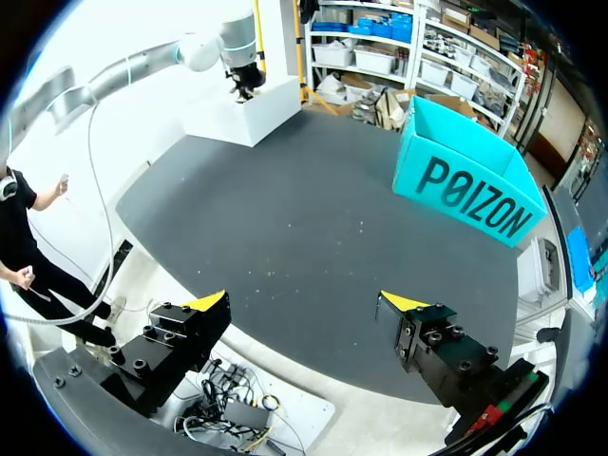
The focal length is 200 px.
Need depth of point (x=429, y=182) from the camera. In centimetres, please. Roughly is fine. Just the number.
35
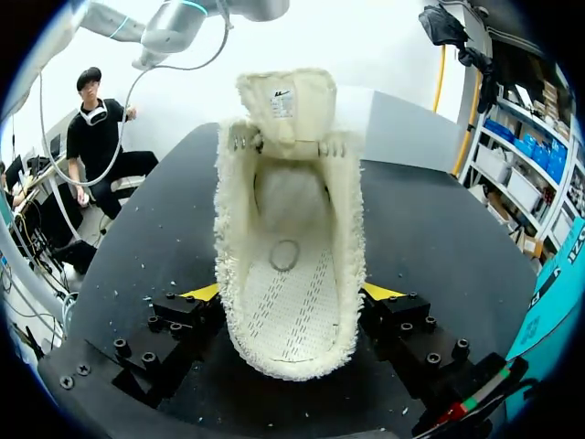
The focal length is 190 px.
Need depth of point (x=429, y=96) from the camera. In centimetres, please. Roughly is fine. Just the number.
118
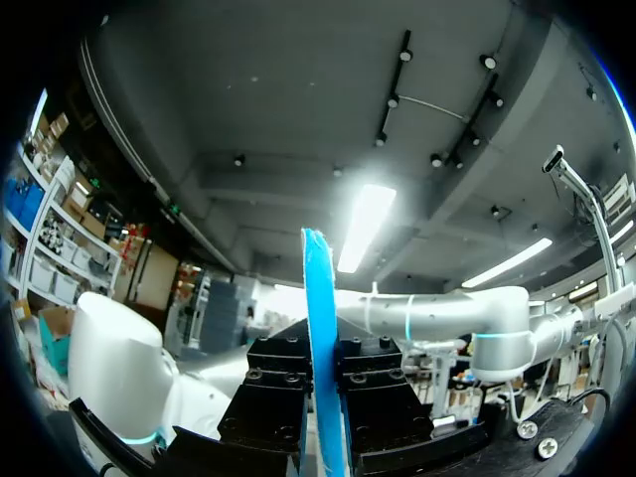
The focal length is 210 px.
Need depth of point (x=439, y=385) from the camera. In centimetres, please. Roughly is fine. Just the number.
145
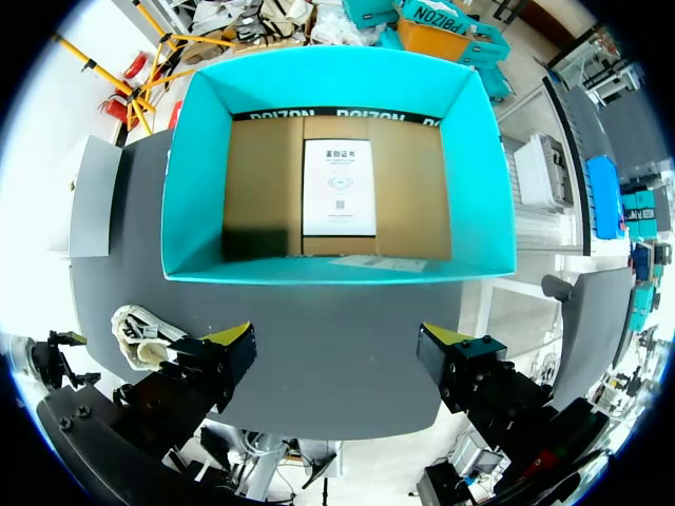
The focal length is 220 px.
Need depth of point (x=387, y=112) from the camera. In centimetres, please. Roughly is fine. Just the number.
32
